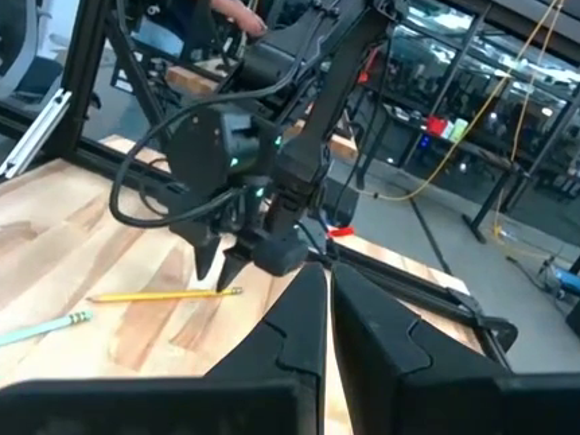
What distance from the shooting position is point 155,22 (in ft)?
5.746

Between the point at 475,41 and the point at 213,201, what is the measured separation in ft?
15.025

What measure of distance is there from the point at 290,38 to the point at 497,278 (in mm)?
3583

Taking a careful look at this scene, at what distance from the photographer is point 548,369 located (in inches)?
98.75

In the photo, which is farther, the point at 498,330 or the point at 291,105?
the point at 498,330

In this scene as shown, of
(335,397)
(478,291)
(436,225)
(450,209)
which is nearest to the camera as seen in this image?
(335,397)

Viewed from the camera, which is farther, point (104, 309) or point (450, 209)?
point (450, 209)

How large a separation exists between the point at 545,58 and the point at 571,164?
1.094m

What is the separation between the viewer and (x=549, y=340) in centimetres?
285.7

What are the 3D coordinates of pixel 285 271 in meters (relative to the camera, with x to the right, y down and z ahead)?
(-0.004, 0.054, 0.443)

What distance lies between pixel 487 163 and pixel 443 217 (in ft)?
2.263

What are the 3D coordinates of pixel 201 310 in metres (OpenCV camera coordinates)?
(-0.100, 0.105, 0.500)

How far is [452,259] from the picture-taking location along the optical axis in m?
3.499

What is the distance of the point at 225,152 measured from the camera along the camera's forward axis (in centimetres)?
36.9

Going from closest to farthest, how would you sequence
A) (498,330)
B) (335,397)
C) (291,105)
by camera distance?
(291,105) < (335,397) < (498,330)

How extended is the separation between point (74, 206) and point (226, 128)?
12.67 inches

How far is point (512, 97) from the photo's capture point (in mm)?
4272

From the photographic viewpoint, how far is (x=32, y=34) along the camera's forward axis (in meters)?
1.953

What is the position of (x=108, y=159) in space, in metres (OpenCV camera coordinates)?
(-0.295, -0.095, 0.712)

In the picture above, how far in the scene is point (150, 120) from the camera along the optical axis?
0.647 meters

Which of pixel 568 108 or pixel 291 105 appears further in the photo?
pixel 568 108

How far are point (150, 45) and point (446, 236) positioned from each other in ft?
10.208

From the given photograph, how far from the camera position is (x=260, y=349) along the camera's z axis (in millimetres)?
66
